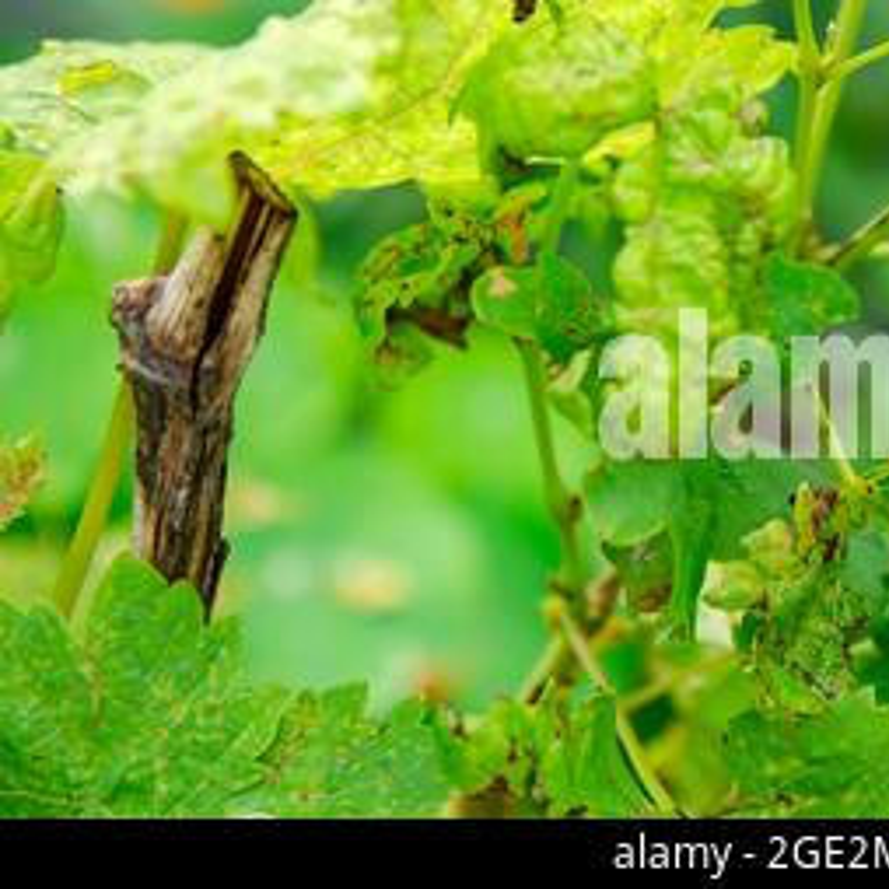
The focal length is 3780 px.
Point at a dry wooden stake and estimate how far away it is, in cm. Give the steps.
Position in the image: (197, 376)
Edge pixels: (162, 572), (239, 155)
Apparent span = √((239 - 162)² + (572 - 155)²) = 424 px
True span ≈ 10.8 cm
Depth = focal length · true span / apparent span = 3780 · 10.8 / 424 = 96.3 cm
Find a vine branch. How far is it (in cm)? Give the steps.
Position in the image: (621, 719)
Edge pixels: (561, 610), (670, 813)
Apparent span = √((670 - 561)² + (813 - 610)²) = 230 px
True span ≈ 6.2 cm
Depth = focal length · true span / apparent span = 3780 · 6.2 / 230 = 101.9 cm
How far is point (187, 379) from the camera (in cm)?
96.1
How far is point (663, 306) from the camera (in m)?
0.910
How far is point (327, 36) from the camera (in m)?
0.861
